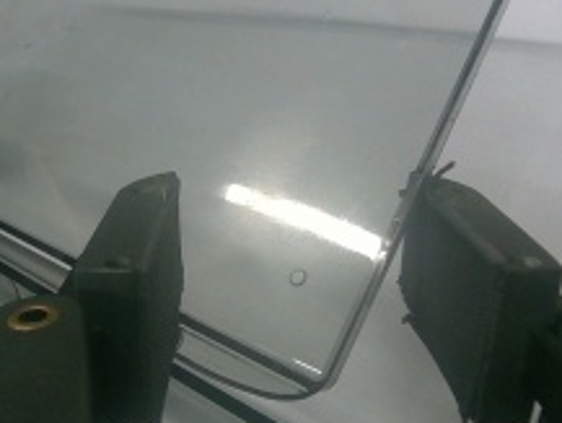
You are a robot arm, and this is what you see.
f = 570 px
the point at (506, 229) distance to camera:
7.9 cm
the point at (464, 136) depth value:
15.1 cm
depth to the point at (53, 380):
5.5 cm
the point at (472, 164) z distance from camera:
14.5 cm
